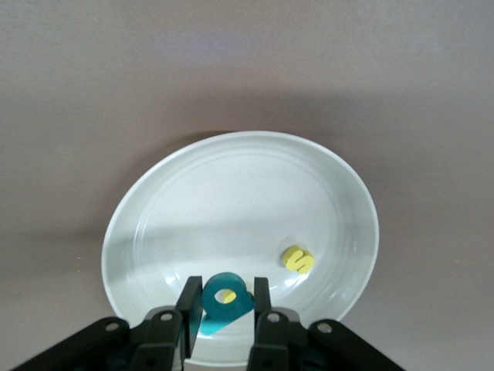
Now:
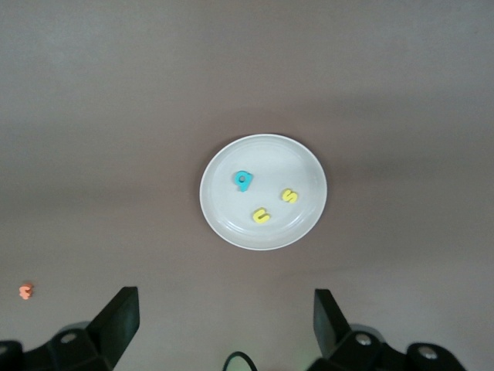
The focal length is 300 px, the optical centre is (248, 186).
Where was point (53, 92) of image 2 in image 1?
out of view
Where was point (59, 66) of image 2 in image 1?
out of view
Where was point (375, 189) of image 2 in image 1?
[444, 243]
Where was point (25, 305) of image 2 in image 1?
out of view
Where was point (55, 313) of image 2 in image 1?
out of view
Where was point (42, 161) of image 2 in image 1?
out of view
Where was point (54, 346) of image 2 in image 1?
on the gripper
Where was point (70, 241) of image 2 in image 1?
out of view
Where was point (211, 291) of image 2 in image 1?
out of view
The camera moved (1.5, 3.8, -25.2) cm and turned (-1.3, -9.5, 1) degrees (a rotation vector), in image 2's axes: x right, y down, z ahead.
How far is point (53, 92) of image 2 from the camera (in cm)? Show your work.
Match in image 1: out of view, so can't triangulate
Depth by eye ~ 42.1 cm
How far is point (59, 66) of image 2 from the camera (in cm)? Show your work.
Match in image 1: out of view, so can't triangulate
Depth by eye ~ 40.9 cm
